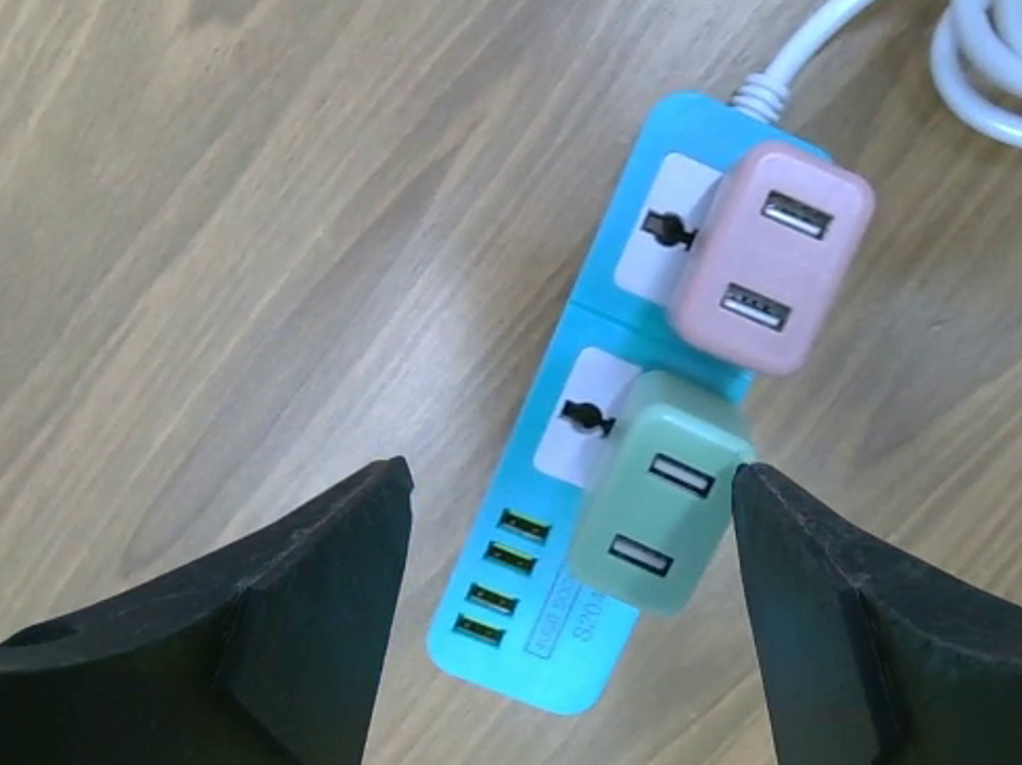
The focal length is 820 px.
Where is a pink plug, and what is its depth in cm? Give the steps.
Location: (772, 260)
Endpoints: (723, 358), (814, 156)
Apparent size = √((814 - 723)² + (358 - 156)²) = 222 px
Actual size ≈ 3.9 cm
Depth = focal length · actual size / apparent size = 820 · 3.9 / 222 = 14.4 cm
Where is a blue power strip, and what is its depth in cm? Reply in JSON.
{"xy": [515, 607], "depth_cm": 21.0}
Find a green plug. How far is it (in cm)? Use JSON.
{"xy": [655, 511], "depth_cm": 15.5}
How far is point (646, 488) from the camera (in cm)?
15.4
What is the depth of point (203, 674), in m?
0.075
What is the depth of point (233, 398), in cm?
22.9
